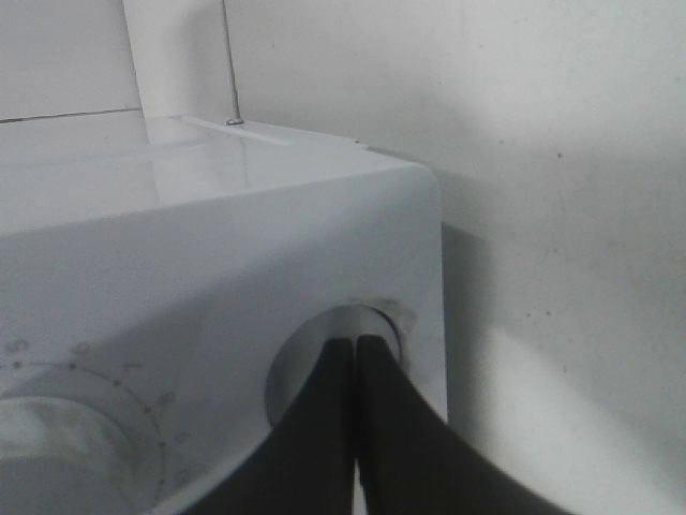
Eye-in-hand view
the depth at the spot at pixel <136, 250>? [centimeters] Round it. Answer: 9
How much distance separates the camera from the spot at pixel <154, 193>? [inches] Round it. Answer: 4
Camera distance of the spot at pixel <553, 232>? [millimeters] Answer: 114
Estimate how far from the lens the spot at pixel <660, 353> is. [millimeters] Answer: 96
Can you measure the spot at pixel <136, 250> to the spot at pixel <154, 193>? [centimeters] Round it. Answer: 2
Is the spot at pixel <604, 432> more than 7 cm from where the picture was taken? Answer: yes
